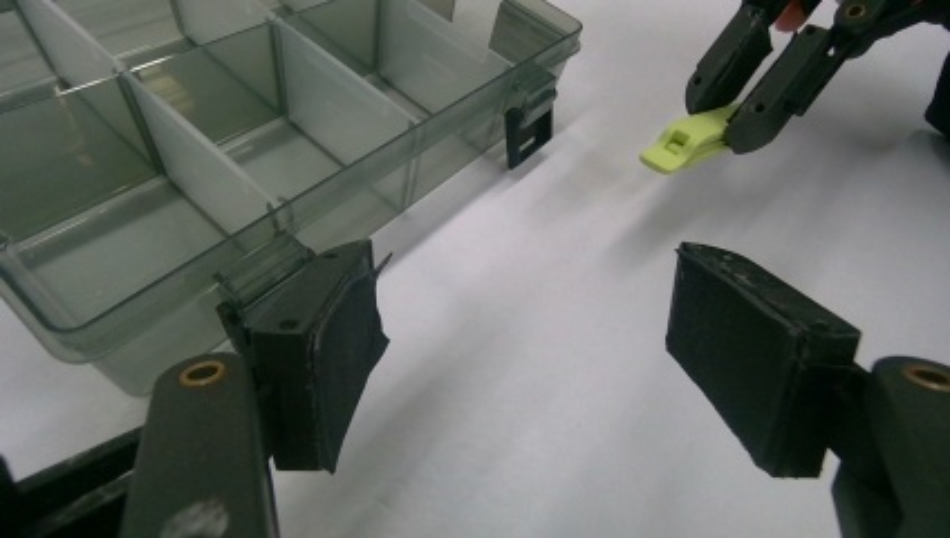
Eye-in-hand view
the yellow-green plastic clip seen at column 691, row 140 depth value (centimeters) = 16
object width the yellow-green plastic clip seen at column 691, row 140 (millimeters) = 16
